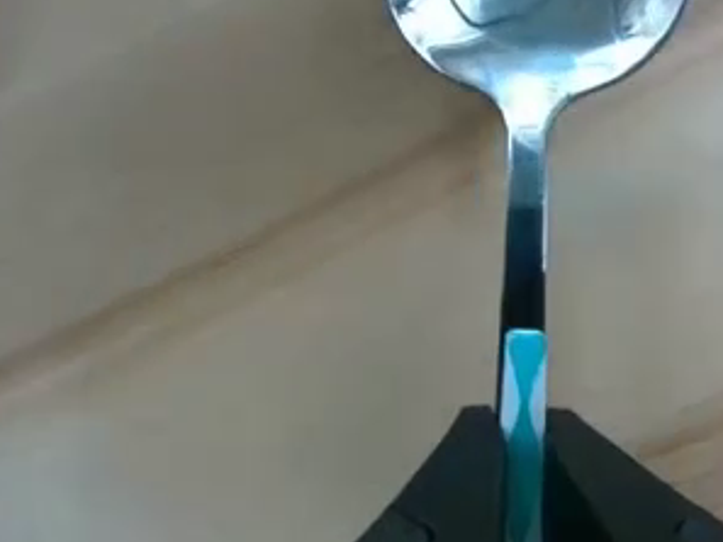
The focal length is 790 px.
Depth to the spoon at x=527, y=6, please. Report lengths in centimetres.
9.4 cm.

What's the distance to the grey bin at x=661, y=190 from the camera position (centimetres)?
Not found.

